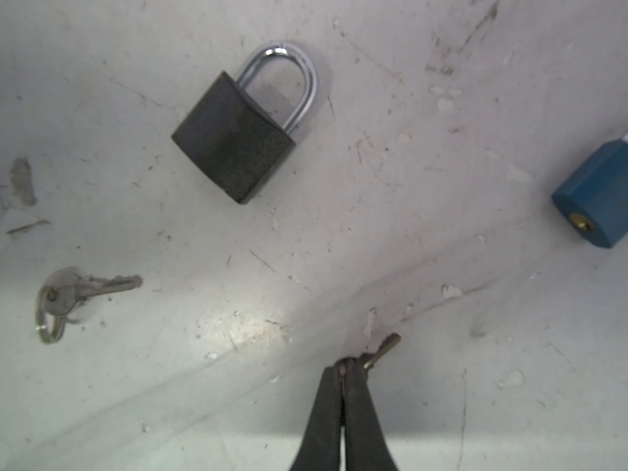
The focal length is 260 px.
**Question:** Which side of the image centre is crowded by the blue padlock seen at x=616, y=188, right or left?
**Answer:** right

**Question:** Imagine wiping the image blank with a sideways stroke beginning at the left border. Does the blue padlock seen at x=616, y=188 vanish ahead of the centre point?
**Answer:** no

